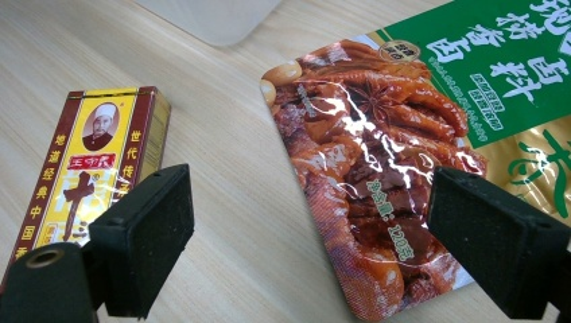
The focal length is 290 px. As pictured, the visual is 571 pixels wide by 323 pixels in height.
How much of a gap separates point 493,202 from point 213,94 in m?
0.174

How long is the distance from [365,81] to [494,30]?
96 millimetres

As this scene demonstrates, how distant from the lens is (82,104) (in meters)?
0.181

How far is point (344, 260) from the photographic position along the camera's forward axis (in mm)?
147

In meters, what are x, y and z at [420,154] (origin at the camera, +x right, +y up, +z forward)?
(0.075, 0.004, 0.160)

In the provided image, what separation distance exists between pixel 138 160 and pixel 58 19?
189 mm

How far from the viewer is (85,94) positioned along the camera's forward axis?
0.603 feet

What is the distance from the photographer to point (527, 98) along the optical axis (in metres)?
0.168

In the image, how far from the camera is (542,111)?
0.543ft

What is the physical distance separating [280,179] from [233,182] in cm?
2.8

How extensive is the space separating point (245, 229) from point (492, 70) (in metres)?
0.176

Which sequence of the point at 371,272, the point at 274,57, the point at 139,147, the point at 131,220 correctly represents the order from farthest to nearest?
1. the point at 274,57
2. the point at 139,147
3. the point at 371,272
4. the point at 131,220

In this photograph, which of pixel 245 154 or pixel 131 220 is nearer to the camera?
pixel 131 220

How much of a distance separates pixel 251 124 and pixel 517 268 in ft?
0.502

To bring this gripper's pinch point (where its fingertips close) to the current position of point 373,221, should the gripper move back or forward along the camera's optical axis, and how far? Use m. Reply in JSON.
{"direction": "forward", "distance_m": 0.039}

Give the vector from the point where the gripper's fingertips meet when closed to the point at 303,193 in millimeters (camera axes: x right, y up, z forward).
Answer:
(2, -12, 56)

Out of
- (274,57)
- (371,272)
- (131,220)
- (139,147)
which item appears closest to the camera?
(131,220)

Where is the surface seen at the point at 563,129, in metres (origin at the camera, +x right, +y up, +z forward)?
(0.155, 0.017, 0.161)

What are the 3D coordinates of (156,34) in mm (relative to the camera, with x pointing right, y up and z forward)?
(-102, 101, 231)

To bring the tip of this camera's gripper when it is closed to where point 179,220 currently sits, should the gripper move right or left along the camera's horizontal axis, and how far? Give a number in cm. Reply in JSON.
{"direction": "left", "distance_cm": 4.0}

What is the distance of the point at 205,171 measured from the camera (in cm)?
18.0

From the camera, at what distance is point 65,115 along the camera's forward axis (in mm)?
179

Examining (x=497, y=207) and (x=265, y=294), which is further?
(x=265, y=294)

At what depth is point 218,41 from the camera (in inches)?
8.36

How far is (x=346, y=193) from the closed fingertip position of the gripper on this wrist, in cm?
5.4

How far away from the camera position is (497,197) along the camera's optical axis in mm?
73

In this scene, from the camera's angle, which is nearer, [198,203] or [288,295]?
[288,295]
